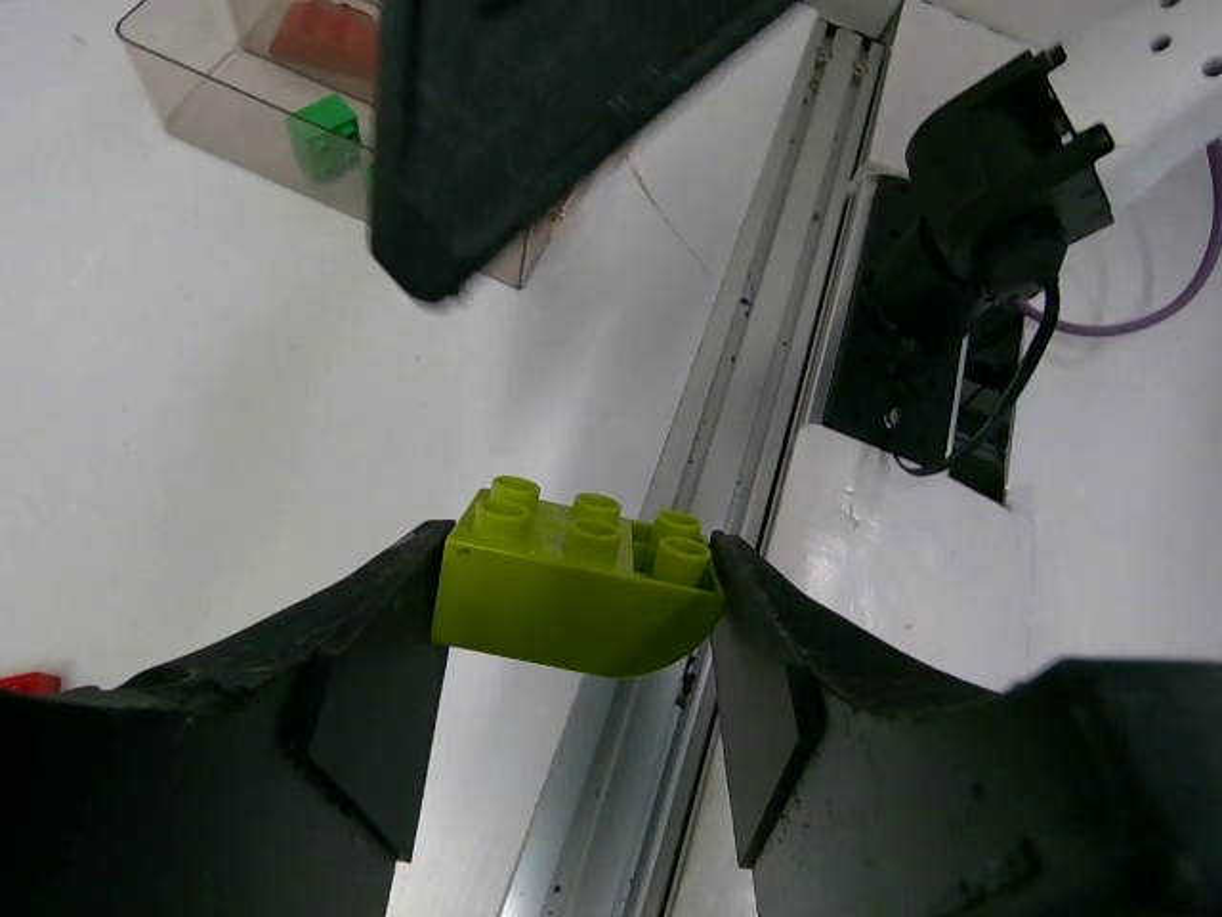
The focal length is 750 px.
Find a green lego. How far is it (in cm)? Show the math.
Pixel: (325, 138)
Endpoints: (311, 103), (345, 172)
Size in pixels = sqrt((345 - 311)^2 + (172 - 103)^2) = 77 px
Real size: about 4.0 cm
Distance = focal length * real size / size in pixels = 750 * 4.0 / 77 = 39.0 cm
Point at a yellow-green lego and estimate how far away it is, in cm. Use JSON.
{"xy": [564, 616], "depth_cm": 12.6}
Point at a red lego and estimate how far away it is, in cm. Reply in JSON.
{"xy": [325, 29], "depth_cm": 43.2}
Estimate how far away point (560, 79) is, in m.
0.090
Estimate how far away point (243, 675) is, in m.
0.076
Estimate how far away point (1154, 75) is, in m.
0.292
